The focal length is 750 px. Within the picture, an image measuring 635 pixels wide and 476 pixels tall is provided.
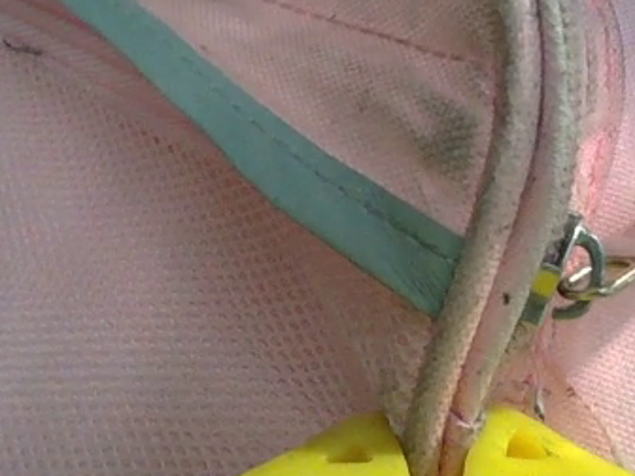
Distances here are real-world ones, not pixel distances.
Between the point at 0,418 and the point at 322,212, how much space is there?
0.211 feet

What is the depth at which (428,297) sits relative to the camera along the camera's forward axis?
0.293ft

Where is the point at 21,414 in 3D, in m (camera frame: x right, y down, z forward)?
(-0.046, 0.027, 0.124)

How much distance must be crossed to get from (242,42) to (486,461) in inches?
2.76

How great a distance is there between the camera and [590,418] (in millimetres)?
97

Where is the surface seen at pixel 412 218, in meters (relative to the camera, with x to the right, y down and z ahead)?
(0.012, -0.003, 0.093)

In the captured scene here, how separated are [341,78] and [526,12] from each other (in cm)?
2.9

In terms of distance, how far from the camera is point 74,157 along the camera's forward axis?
0.449ft

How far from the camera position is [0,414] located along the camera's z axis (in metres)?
0.13

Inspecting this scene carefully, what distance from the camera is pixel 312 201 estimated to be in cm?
10.1

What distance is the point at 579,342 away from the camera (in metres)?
0.10

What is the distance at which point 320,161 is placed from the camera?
0.331 ft

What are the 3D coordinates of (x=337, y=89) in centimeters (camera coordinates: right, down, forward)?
(0.3, -2.1, 10.6)

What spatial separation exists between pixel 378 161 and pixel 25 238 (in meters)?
0.07

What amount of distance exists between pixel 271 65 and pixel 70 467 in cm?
6.7

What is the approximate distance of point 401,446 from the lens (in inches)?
3.27

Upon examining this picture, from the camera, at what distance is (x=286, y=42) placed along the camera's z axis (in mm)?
111
